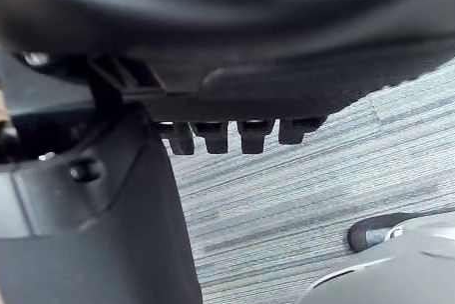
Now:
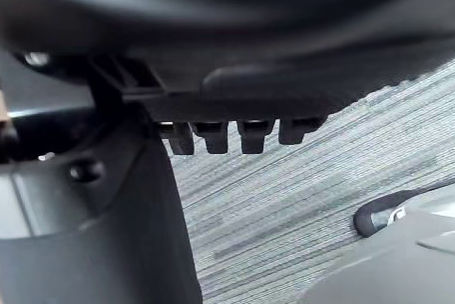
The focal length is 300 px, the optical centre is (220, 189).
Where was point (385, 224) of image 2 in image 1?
[381, 241]
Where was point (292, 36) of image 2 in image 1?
on the gripper
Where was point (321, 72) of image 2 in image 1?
on the gripper
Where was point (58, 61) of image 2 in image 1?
on the gripper
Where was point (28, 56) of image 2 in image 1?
on the gripper
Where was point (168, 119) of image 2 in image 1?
on the gripper
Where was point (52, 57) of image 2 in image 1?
on the gripper
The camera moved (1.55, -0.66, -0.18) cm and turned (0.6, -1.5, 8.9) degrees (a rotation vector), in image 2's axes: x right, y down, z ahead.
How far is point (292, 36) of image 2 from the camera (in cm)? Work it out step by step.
Match in image 1: it moves with the camera, so can't triangulate
Depth by eye ≈ 4.2 cm
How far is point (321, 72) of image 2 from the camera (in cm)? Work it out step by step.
Match in image 1: it moves with the camera, so can't triangulate
Depth by eye ≈ 5.0 cm
